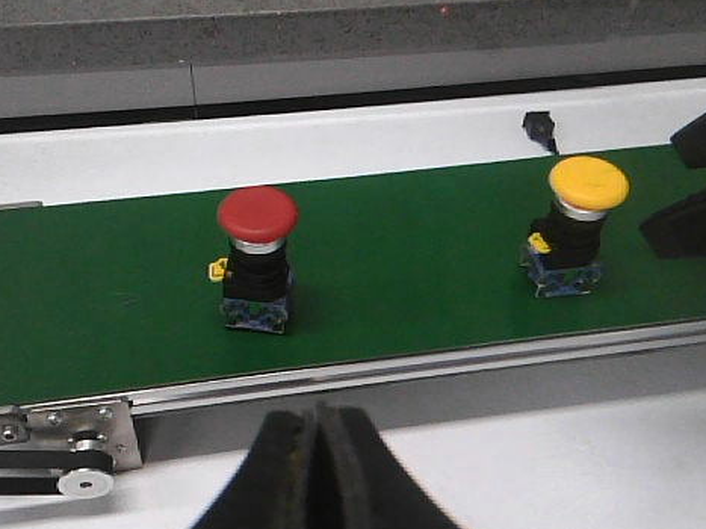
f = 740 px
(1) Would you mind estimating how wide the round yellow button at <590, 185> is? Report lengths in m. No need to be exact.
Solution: 0.04 m or so.
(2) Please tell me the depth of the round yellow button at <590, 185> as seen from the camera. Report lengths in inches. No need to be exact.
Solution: Roughly 14 in from the viewpoint.
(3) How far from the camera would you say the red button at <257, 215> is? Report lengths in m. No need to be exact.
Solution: The red button at <257, 215> sits about 0.34 m away.
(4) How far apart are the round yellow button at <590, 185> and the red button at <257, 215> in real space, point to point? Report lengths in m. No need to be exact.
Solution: Estimated: 0.16 m.
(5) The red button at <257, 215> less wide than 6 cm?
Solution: Yes.
